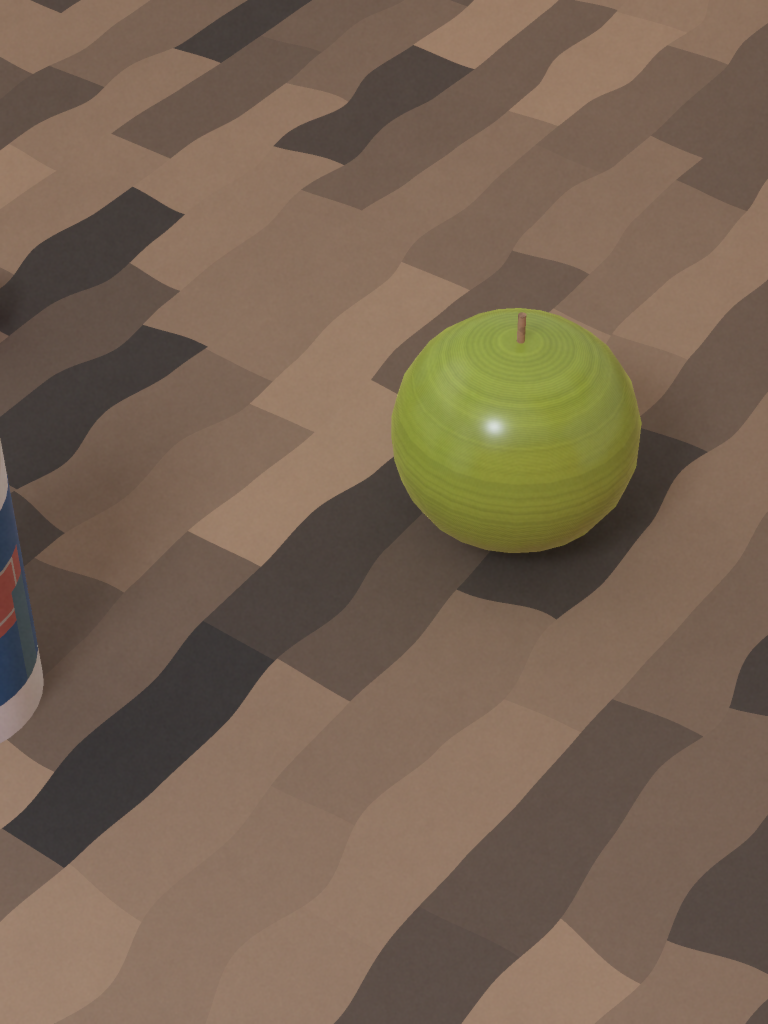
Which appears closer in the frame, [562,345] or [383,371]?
[562,345]

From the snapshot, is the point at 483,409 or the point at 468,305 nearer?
the point at 483,409

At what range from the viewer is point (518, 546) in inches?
24.32

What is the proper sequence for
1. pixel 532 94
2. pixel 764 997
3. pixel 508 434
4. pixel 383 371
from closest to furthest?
pixel 764 997 < pixel 508 434 < pixel 383 371 < pixel 532 94

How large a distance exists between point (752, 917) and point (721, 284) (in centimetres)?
28.8

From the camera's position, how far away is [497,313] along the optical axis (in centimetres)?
62.4

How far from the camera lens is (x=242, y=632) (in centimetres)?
61.9

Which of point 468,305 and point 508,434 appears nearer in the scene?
point 508,434

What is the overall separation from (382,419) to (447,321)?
0.061 m

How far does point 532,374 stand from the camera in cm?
59.8

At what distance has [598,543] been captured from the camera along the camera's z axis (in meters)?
0.648

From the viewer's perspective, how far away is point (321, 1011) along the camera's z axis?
0.520 meters

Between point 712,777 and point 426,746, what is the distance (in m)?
0.084

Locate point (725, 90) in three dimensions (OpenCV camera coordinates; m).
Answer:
(0.147, -0.181, 0.849)

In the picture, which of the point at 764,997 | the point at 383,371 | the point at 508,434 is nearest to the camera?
the point at 764,997

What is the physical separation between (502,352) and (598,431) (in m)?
0.038

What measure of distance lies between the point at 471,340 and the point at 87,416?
15.7 centimetres

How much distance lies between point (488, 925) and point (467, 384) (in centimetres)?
16.3

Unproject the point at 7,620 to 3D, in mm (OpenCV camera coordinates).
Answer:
(-107, 31, 562)

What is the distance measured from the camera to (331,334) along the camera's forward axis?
72.8cm

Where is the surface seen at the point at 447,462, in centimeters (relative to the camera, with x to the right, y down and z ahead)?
(1.9, -1.5, 60.2)

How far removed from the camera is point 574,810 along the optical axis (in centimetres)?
56.8

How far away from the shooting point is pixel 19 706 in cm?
58.5
